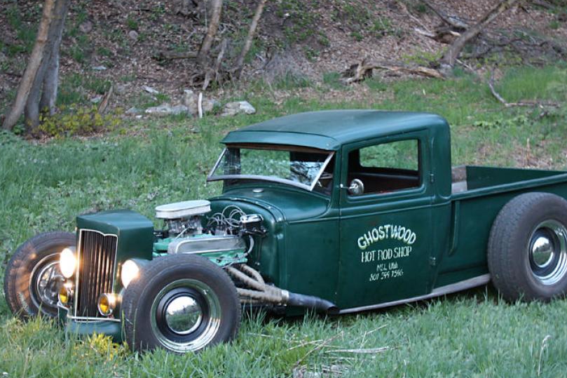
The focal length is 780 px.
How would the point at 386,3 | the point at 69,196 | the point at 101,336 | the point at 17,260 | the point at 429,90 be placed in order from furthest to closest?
the point at 386,3
the point at 429,90
the point at 69,196
the point at 17,260
the point at 101,336

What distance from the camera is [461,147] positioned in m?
12.6

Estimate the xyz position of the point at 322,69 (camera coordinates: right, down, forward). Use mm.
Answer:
(976, -2975, 19476)

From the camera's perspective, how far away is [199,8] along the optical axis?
2102 centimetres

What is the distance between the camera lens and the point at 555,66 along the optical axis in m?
20.0

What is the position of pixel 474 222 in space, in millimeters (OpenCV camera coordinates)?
(1607, 283, 6541)

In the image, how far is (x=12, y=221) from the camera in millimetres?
8355

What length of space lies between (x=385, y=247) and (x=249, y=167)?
53.1 inches

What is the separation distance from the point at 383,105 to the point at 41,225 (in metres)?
8.86

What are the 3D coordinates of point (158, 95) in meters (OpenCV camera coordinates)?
(-2.70, -2.03, 16.89)

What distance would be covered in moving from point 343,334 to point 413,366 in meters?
0.92

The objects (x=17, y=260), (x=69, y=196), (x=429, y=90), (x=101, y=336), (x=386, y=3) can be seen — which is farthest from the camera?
(x=386, y=3)

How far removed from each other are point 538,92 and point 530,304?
1066 cm

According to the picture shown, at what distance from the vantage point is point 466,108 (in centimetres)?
1539

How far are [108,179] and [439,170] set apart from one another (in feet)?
16.7

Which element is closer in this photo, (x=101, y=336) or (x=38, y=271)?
(x=101, y=336)

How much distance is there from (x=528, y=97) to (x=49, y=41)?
9.42m

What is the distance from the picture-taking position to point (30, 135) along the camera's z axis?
1374 cm

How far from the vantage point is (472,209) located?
652 cm

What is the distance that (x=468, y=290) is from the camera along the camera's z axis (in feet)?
23.3

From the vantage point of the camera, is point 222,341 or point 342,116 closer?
point 222,341

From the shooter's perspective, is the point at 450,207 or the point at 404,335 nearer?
the point at 404,335

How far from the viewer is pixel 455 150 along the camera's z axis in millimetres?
12454
